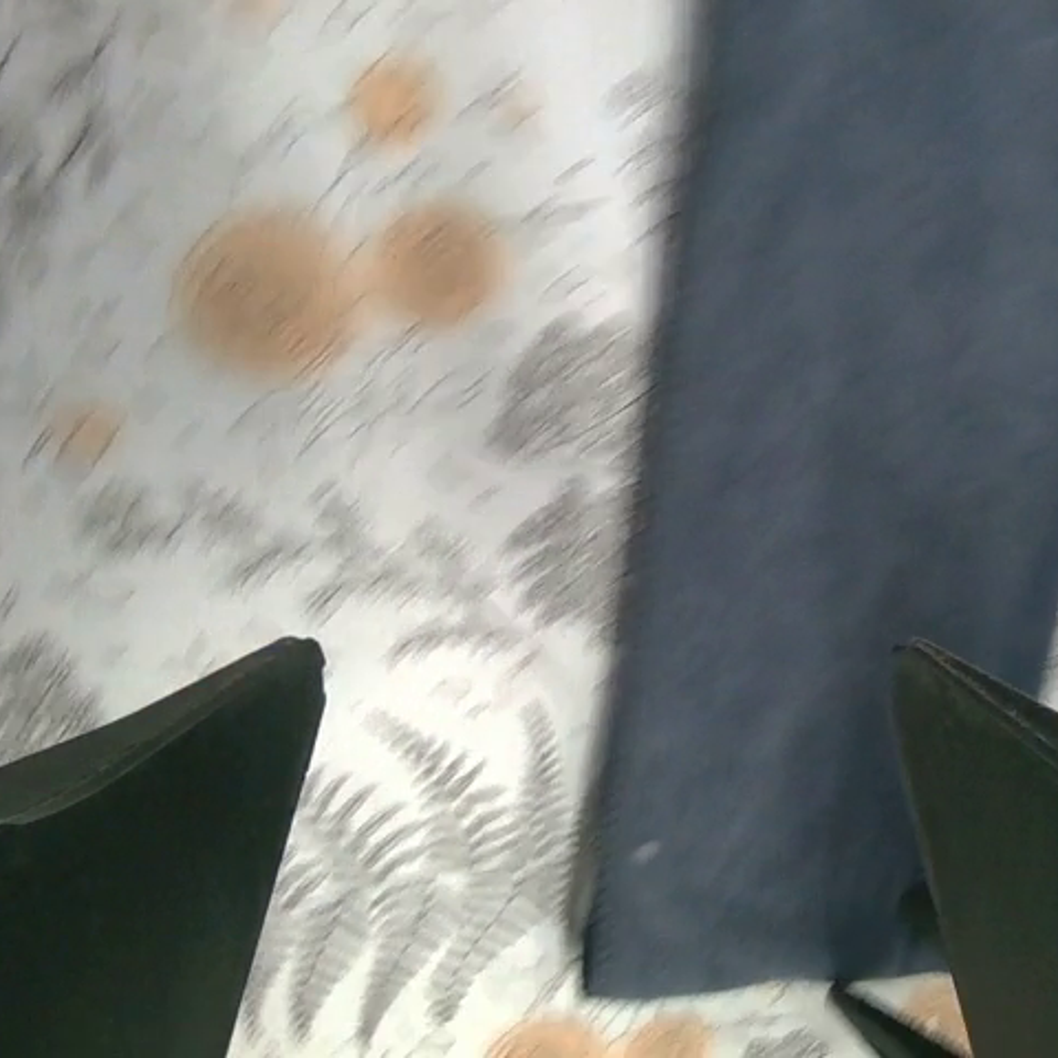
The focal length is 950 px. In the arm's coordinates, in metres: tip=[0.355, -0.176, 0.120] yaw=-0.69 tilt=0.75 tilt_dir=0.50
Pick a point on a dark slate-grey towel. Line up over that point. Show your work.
Dark slate-grey towel: at (915, 155)
Going straight down, the gripper lands at: (471, 537)
Offset right in the image ≈ 0.133 m
Offset up in the image ≈ 0.106 m
Image right, in the arm's axes = (cos(yaw), sin(yaw)) = (cos(-0.69), sin(-0.69)) = (0.771, -0.637)
Image up, in the arm's axes = (-sin(yaw), cos(yaw)) = (0.637, 0.771)
Move = offset right · image right + offset up · image up = 0.133 · (0.771, -0.637) + 0.106 · (0.637, 0.771) = (0.170, -0.003) m
Target = tip + move = (0.355, -0.176) + (0.170, -0.003) = (0.525, -0.179) m
Distance to move = √(0.170² + (-0.003)²) = 0.170 m
Lined up before moving (within 0.02 m)? 0.170 ≥ 0.02, so no
